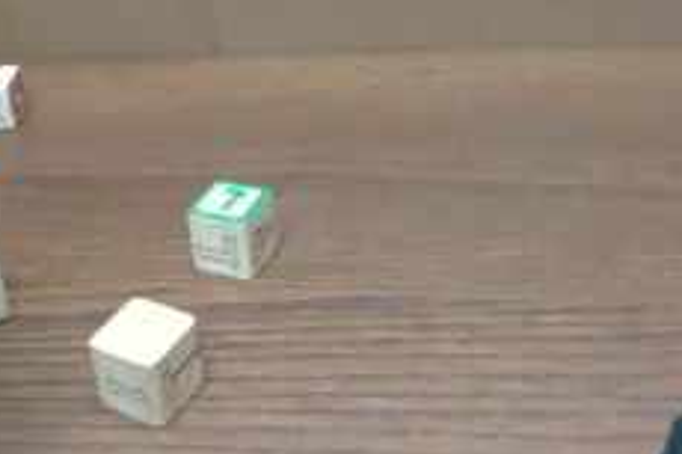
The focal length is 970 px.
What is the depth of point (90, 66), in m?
0.664
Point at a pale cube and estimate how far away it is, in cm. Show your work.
Location: (143, 348)
Opposite edges: (106, 403), (192, 317)
Size in pixels = √((192 − 106)² + (403 − 317)²) = 122 px
Physical size ≈ 4.6 cm
Depth = focal length × physical size / size in pixels = 970 × 4.6 / 122 = 36.6 cm
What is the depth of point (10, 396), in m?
0.375
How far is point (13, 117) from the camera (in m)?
0.586
